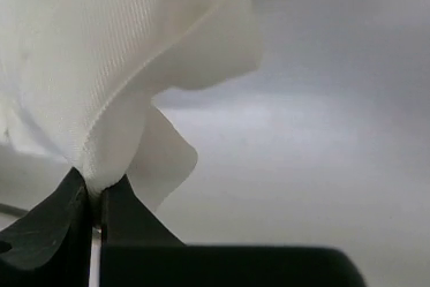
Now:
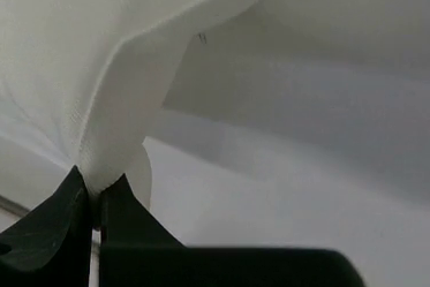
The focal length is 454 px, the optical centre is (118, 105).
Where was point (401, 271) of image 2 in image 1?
out of view
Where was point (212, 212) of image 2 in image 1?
[341, 172]
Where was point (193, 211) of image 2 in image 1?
[322, 178]
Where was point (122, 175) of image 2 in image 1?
on the gripper
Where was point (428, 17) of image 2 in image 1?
out of view
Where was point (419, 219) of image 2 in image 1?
out of view
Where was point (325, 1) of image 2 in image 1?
out of view
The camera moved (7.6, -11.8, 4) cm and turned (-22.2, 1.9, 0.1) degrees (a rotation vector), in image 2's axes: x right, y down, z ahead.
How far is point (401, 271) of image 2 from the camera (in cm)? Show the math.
In image 1: out of view, so can't triangulate
Estimated depth ~ 18.1 cm
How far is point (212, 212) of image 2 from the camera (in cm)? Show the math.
In image 1: (341, 172)
Lens distortion: small
With the camera's turn undone = (341, 172) rotated by (22.2, -1.9, -0.1) degrees = (326, -7)
Parallax in y = -7 - 212 = -219 px
Pixels from centre = -7 - 105 = -112 px
Depth = (focal length * move down - pixels from centre * move ahead) / parallax = (454 * (-11.8) - (-112) * 4) / (-219) = (-5357.2 - (-448)) / (-219) = -4909.2 / (-219) = 22.4 cm
